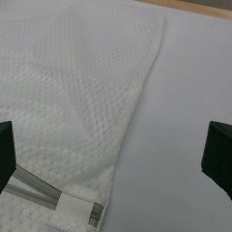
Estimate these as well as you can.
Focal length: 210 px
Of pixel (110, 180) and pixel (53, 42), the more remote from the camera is pixel (53, 42).
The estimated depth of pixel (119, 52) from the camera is 10.5 inches.
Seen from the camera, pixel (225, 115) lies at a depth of 8.8 inches.
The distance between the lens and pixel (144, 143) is 7.4 inches.
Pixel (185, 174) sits 6.9 inches from the camera.
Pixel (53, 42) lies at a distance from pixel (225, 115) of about 8.5 inches.
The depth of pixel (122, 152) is 7.1 inches.
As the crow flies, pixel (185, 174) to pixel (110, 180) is 2.4 inches.
